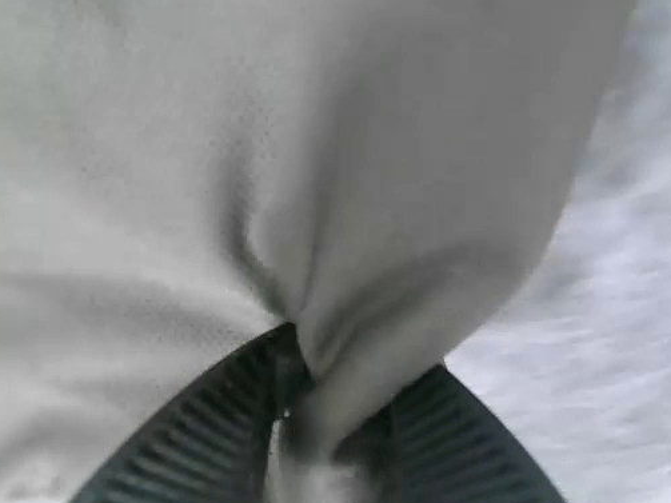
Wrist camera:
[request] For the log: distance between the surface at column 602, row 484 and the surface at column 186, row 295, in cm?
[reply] Roughly 14.6 centimeters
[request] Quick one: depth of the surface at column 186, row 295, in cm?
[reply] Roughly 13.5 centimeters
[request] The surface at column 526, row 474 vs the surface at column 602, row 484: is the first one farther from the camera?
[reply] No
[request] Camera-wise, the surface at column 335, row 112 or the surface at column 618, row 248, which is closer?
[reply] The surface at column 335, row 112
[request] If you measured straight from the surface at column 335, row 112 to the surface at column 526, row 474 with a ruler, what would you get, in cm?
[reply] Roughly 6.8 centimeters
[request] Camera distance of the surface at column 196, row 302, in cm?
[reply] Roughly 13.6 centimeters
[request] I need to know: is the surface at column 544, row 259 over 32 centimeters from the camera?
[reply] No
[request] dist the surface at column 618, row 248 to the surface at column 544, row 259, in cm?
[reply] Roughly 1.7 centimeters
